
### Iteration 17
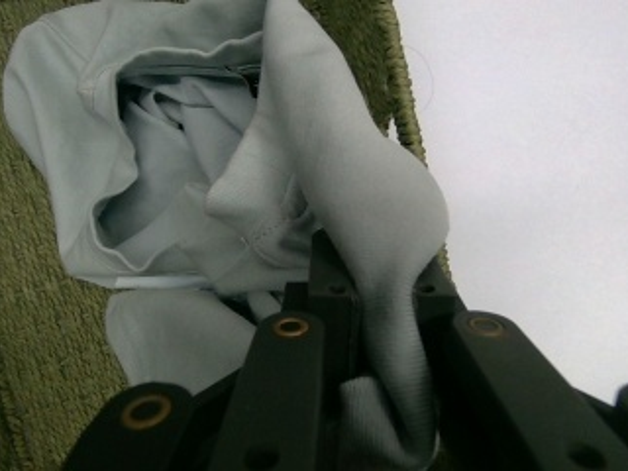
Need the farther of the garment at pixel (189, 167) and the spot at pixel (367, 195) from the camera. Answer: The garment at pixel (189, 167)
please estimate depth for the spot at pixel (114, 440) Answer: Roughly 5.3 centimeters
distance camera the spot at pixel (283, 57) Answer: Roughly 11.9 centimeters
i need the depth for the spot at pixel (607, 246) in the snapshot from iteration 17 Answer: Roughly 31.2 centimeters
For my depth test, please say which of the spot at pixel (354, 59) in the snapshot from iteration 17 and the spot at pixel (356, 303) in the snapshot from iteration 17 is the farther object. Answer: The spot at pixel (354, 59) in the snapshot from iteration 17

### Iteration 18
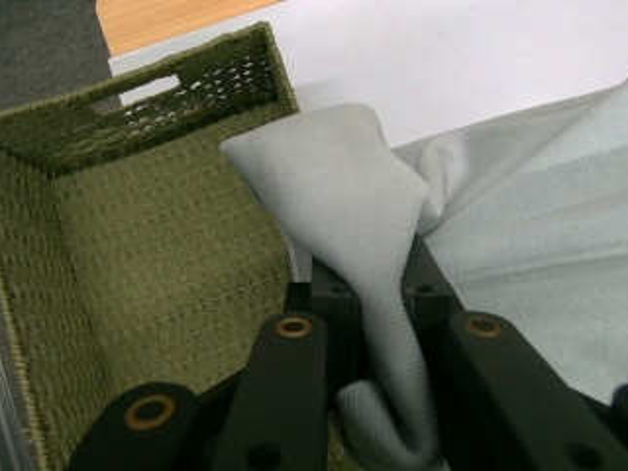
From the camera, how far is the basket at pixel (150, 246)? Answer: Roughly 42.9 centimeters

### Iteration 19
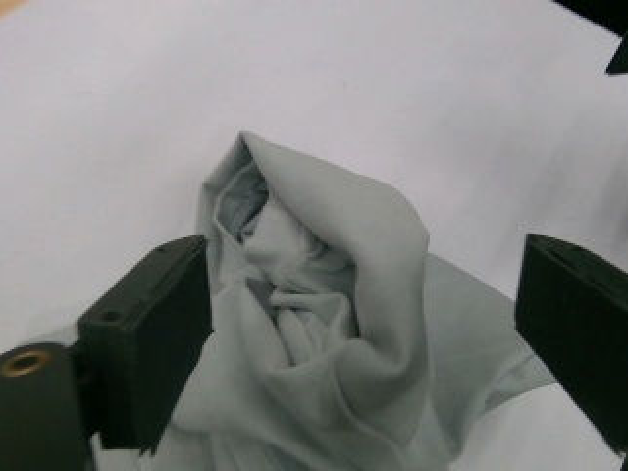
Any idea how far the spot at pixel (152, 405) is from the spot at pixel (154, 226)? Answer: Roughly 20.7 centimeters

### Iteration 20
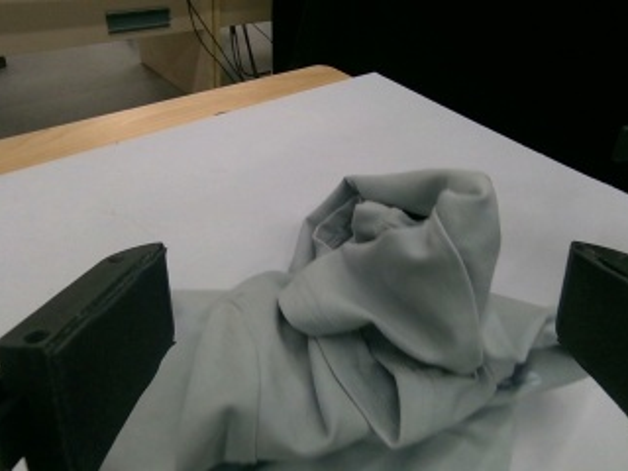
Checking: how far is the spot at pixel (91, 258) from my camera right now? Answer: Roughly 30.4 centimeters
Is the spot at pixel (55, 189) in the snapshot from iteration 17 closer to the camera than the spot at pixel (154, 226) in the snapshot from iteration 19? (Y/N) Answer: Y
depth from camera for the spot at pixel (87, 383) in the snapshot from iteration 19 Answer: Roughly 6.1 centimeters
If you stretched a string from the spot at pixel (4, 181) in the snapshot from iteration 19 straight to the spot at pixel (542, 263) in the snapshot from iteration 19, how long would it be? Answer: Roughly 29.5 centimeters
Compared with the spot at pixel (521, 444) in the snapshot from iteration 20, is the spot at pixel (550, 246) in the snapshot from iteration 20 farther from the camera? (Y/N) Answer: Y
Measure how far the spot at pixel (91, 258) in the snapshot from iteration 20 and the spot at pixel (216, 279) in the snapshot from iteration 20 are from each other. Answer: Roughly 9.1 centimeters
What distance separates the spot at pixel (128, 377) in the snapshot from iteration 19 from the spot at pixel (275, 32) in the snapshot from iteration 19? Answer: Roughly 31.8 centimeters
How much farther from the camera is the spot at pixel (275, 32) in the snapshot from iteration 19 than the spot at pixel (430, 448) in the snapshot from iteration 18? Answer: 25.1 centimeters
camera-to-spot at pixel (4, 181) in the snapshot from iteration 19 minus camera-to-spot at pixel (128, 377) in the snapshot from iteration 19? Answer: Roughly 19.7 centimeters
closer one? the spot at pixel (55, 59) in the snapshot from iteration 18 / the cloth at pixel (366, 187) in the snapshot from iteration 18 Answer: The cloth at pixel (366, 187) in the snapshot from iteration 18
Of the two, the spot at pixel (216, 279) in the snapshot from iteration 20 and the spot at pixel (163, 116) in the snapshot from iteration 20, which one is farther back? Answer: The spot at pixel (163, 116) in the snapshot from iteration 20
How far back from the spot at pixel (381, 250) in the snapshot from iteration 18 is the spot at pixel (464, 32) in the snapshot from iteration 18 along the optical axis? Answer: Roughly 37.7 centimeters
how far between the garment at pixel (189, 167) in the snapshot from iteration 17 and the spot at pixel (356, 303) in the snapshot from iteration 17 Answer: Roughly 16.2 centimeters
